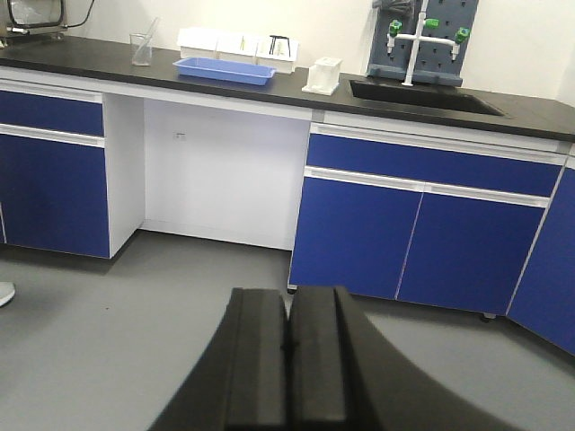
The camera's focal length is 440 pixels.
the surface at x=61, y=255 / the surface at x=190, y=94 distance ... 90 cm
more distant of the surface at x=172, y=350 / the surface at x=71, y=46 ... the surface at x=71, y=46
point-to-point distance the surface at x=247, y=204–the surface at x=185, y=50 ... 66 cm
